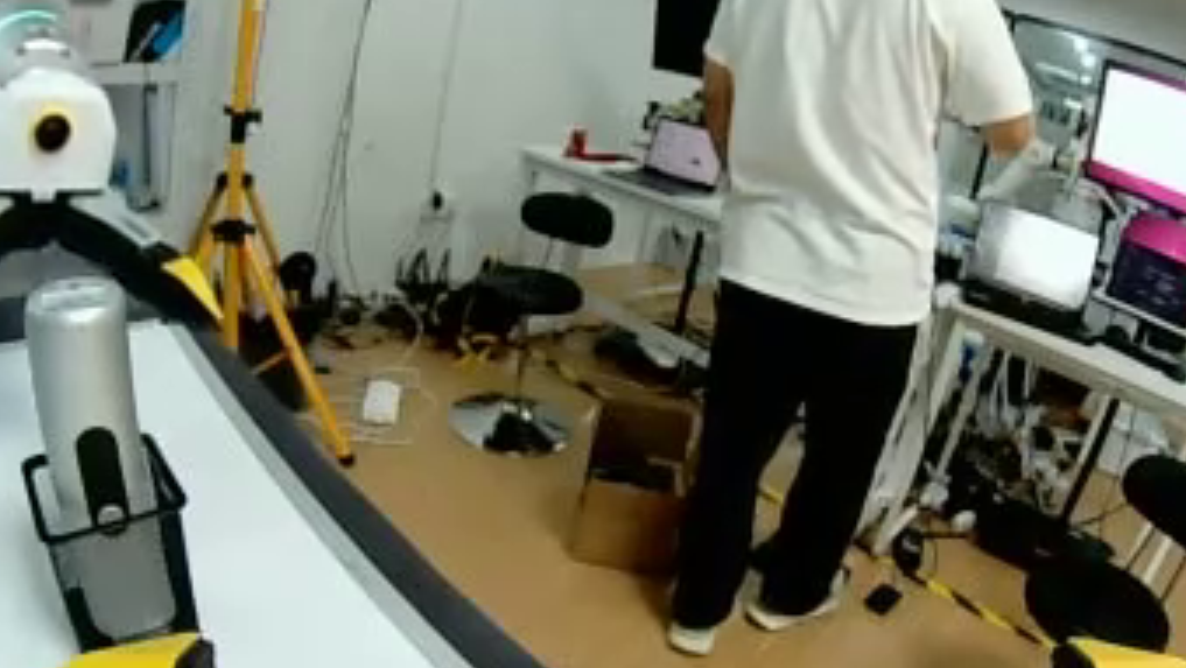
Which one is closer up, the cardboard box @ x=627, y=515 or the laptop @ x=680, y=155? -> The cardboard box
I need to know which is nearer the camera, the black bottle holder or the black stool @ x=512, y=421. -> The black bottle holder
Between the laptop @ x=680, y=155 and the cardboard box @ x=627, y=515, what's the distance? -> 49.5 inches
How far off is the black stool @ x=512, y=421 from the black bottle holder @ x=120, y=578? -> 74.9 inches
